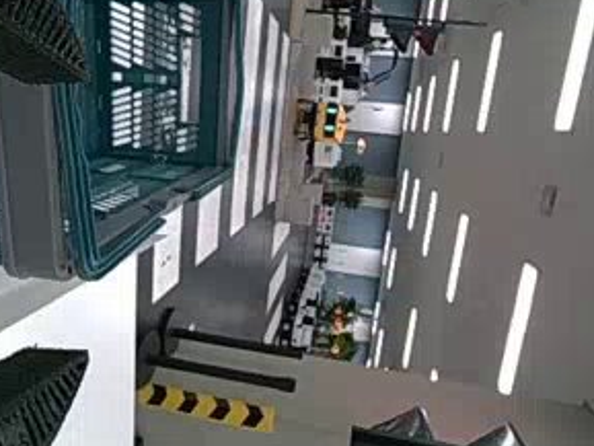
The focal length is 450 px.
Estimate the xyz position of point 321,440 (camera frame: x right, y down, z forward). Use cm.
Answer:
(12.6, 115.7, 239.4)

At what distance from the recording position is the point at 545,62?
14.240ft

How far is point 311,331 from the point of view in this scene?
978.9cm

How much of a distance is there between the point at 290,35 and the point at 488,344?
448.0cm

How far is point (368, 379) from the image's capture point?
2.991m

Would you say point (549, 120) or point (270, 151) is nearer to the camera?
point (549, 120)

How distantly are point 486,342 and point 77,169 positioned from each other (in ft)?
17.294

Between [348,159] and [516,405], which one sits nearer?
[516,405]

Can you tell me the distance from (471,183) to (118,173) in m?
6.409

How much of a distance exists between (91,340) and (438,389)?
2.859 metres

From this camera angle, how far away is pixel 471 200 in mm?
6181

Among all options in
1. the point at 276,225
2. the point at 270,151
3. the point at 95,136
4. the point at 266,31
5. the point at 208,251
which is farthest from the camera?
the point at 276,225

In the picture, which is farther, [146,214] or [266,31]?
[266,31]

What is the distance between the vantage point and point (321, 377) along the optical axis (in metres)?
2.931

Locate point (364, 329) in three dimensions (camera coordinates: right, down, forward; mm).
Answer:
(1893, 3038, 12937)

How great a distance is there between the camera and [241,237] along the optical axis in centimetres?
470.8

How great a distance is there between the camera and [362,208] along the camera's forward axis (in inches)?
509.63

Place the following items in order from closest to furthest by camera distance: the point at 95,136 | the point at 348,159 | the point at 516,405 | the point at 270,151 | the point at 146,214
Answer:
the point at 146,214 < the point at 95,136 < the point at 516,405 < the point at 270,151 < the point at 348,159

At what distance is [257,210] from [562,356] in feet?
10.777

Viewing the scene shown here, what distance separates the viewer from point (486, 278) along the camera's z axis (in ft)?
17.105

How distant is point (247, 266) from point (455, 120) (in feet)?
15.302

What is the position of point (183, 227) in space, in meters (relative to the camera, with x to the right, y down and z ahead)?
(-0.758, 0.027, 2.928)

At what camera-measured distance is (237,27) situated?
1.491 ft
